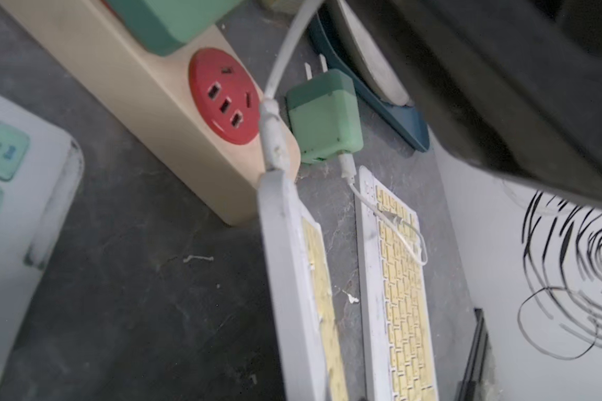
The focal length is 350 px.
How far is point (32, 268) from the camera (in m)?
0.10
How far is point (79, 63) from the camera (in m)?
0.12
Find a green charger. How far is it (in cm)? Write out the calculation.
Position in the image: (323, 108)
Edge pixels: (314, 77), (336, 155)
Apparent span = √((336 - 314)² + (155 - 77)²) = 81 px
Actual span ≈ 4.8 cm
Distance = focal length · actual span / apparent span = 350 · 4.8 / 81 = 20.7 cm
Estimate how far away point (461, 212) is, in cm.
65.9
